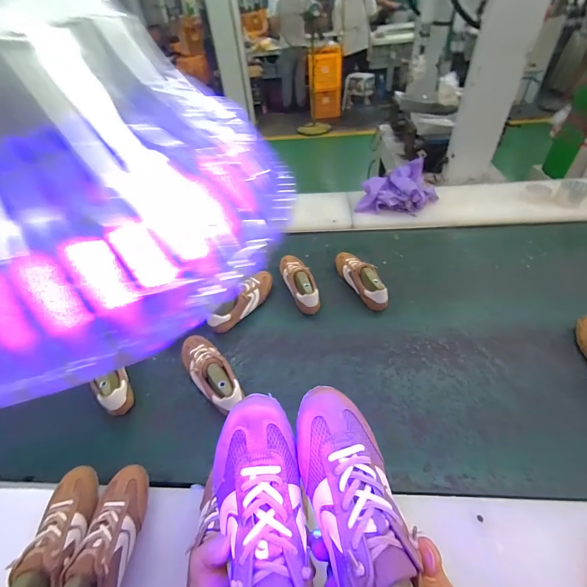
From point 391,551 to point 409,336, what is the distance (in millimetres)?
653

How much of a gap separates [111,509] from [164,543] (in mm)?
127

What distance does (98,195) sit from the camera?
2.75 inches

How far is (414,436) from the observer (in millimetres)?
659

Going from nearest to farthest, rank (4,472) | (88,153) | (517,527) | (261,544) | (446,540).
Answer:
(88,153) < (261,544) < (517,527) < (446,540) < (4,472)

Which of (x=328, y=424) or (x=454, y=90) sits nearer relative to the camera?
(x=328, y=424)

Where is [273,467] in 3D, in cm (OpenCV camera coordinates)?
(-2.0, 16.8, 29.9)

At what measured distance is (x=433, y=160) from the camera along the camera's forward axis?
137.4 cm

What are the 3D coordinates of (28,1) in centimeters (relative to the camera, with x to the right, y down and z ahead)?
(-5.0, -5.5, 5.9)

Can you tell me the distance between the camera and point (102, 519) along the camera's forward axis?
1.663 ft

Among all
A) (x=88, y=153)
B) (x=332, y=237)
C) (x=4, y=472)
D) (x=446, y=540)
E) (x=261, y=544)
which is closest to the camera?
(x=88, y=153)

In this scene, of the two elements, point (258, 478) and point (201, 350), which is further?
point (201, 350)

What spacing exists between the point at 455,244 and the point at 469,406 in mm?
646

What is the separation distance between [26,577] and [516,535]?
2.514 ft

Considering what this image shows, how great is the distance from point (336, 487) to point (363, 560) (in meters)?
0.053

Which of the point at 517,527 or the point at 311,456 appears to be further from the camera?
the point at 517,527

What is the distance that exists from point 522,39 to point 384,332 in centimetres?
105.3

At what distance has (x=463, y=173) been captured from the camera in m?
1.334

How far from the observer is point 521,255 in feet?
3.361

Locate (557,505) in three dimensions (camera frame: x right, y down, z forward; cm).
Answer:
(47.3, 37.9, 55.2)

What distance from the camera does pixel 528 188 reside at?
1250 millimetres

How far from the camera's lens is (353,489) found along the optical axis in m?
0.279

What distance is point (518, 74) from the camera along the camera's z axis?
3.529 feet
